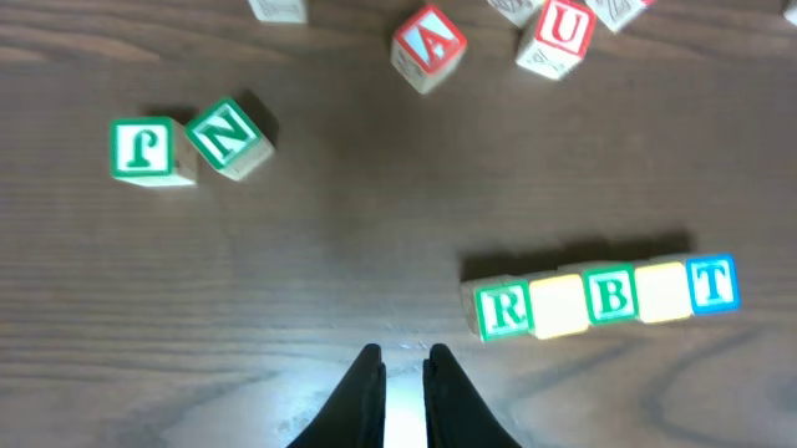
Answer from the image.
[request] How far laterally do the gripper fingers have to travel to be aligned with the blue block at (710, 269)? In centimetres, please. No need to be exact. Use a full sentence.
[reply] Seen from the wrist camera, the blue block at (710, 269) is offset from the fingertips by 18 centimetres right.
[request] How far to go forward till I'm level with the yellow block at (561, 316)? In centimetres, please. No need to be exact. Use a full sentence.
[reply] Along the gripper's pointing direction, the yellow block at (561, 316) lies ahead of the fingertips by 10 centimetres.
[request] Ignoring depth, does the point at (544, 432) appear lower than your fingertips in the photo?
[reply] Yes.
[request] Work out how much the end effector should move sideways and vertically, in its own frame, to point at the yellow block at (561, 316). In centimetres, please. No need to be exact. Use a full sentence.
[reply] To center the yellow block at (561, 316) on the tool axis, the gripper moves 9 centimetres right and 7 centimetres down.
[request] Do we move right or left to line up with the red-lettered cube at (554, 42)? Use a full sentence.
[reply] To center on the red-lettered cube at (554, 42), the arm must translate right.
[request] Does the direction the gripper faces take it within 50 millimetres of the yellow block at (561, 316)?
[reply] No
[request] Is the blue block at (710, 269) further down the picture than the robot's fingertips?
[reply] No.
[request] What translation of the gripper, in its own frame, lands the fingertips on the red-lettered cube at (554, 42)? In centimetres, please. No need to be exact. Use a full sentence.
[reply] In the end effector's own frame, reaching the red-lettered cube at (554, 42) takes a move of 9 centimetres right, 6 centimetres up and 18 centimetres forward.
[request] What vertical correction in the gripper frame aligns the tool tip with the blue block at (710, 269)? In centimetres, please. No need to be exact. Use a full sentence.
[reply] The gripper's vertical error to the blue block at (710, 269), expressed in its own frame, is 5 centimetres down.
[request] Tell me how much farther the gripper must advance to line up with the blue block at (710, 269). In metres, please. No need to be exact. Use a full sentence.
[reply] The along-axis distance from the fingertips to the blue block at (710, 269) works out to 0.12 metres.
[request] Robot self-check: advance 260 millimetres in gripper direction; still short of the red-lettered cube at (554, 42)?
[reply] No
